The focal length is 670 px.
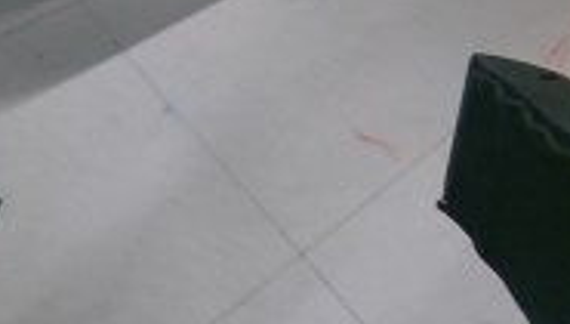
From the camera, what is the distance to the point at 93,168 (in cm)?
15.6

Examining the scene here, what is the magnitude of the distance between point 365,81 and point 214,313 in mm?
85

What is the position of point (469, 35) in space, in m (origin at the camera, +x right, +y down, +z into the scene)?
(0.057, -0.040, 0.222)

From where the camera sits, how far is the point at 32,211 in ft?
0.479

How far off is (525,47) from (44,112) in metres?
0.153

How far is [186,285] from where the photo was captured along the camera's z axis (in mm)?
149

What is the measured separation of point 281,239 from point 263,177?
1.7cm

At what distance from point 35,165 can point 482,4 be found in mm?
155

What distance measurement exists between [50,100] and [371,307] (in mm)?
93

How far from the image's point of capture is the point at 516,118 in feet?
0.316

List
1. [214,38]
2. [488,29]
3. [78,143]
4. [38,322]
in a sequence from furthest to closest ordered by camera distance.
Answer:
[488,29]
[214,38]
[78,143]
[38,322]

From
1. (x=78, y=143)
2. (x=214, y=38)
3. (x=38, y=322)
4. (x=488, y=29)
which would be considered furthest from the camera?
(x=488, y=29)

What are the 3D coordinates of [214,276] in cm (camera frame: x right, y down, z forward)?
(-1.7, 2.6, 15.3)

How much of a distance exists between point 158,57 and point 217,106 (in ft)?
0.070

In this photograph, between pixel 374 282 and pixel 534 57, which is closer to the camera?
pixel 374 282

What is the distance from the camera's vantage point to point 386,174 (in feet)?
0.602

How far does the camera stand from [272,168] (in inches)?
6.80

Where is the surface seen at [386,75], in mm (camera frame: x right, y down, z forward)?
(29, -25, 202)

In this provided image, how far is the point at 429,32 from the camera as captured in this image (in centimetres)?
21.7

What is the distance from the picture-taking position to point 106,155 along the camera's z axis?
0.159 meters

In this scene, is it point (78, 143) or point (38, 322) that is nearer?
point (38, 322)

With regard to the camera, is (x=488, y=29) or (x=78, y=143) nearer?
(x=78, y=143)

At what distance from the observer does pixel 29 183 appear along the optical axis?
149 mm
